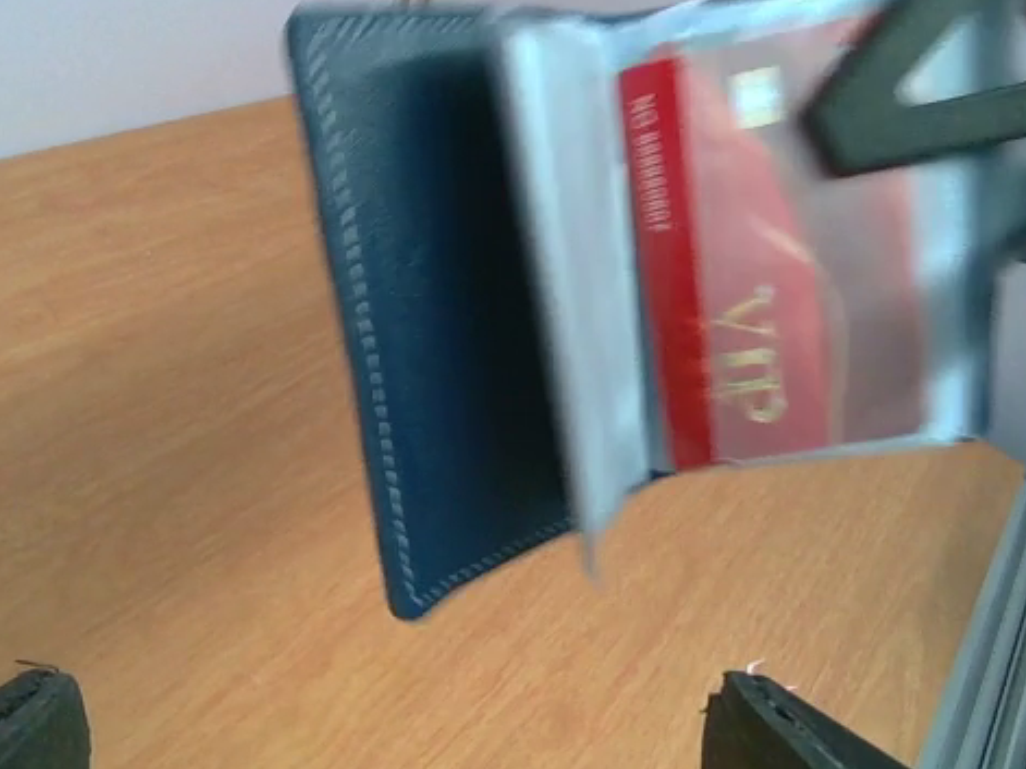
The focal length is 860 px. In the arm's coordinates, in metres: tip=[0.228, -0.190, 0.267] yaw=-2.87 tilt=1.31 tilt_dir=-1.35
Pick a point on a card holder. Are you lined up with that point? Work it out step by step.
Card holder: at (393, 81)
Spot straight below the gripper: below the image
Gap right in the image ≈ -0.009 m
Gap up in the image ≈ 0.093 m
Image right, in the arm's axes = (cos(yaw), sin(yaw)) = (cos(-2.87), sin(-2.87)) = (-0.963, -0.268)
Image up, in the arm's axes = (-sin(yaw), cos(yaw)) = (0.268, -0.963)
Move = gap right · image right + gap up · image up = -0.009 · (-0.963, -0.268) + 0.093 · (0.268, -0.963) = (0.034, -0.087) m
Target = tip + move = (0.228, -0.190) + (0.034, -0.087) = (0.262, -0.277) m
Length of the move = √(0.034² + (-0.087)²) = 0.093 m
Lined up (within 0.02 m)? 0.093 ≥ 0.02, so no
